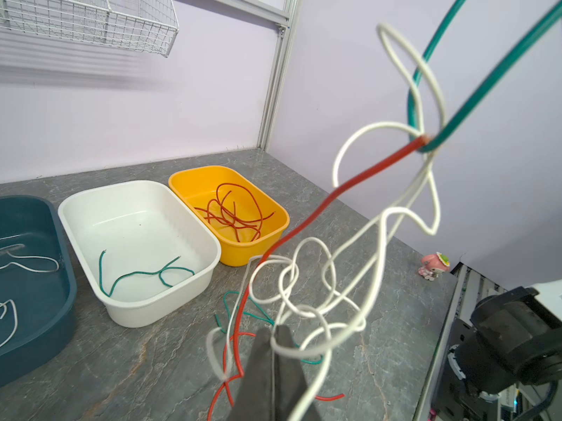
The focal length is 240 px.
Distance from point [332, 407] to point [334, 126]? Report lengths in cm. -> approx. 66.2 centimetres
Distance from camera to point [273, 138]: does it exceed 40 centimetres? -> yes
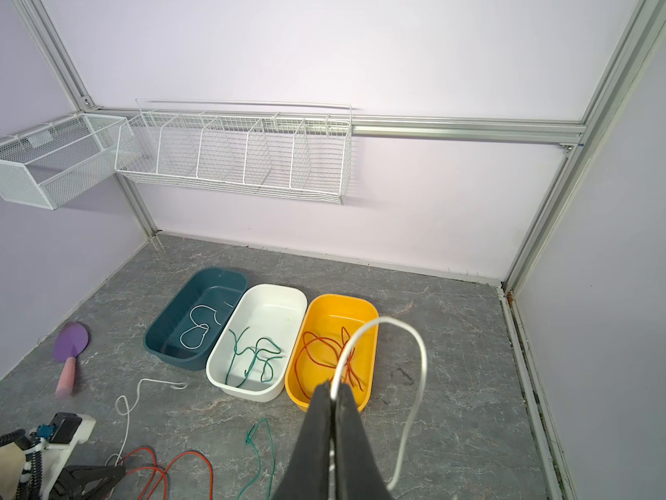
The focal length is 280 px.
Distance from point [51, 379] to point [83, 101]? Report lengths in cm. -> approx. 66.0 centimetres
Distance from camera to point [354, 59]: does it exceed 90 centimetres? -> no
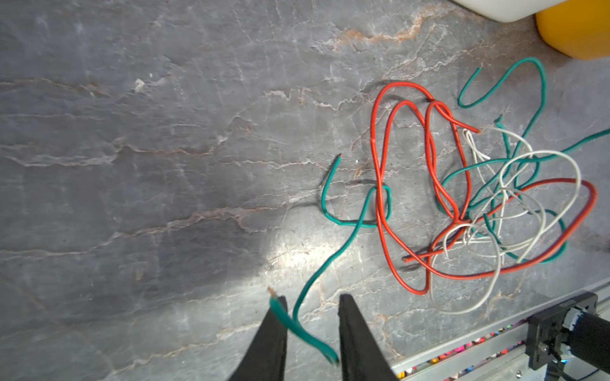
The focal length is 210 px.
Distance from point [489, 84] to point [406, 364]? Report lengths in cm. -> approx. 26.5 centimetres
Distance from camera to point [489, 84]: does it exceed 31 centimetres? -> no
